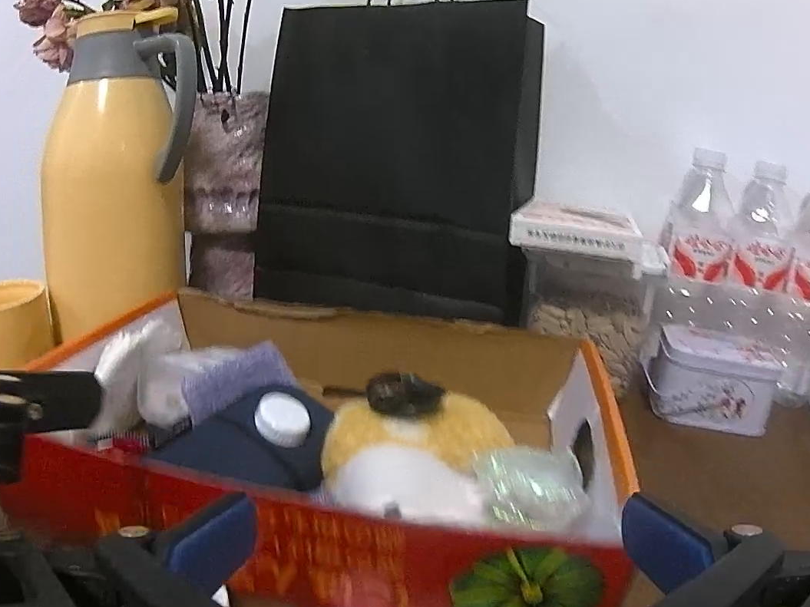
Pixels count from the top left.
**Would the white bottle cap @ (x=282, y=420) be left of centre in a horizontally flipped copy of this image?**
No

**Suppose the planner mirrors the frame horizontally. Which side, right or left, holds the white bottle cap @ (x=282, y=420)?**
Right

